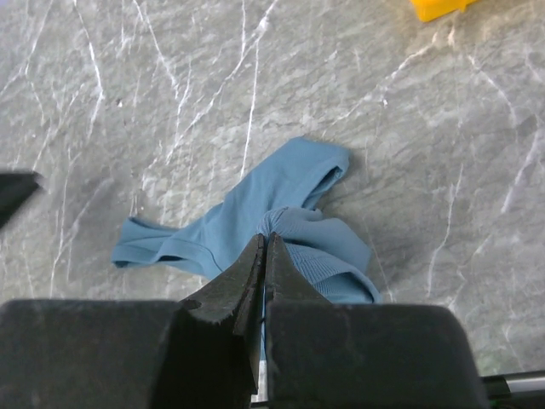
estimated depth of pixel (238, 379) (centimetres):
6.6
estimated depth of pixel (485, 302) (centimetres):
30.7
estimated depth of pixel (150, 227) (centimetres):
43.2
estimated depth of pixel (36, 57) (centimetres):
55.0
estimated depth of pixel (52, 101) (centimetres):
52.7
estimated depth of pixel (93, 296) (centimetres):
45.9
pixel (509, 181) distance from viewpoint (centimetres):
31.1
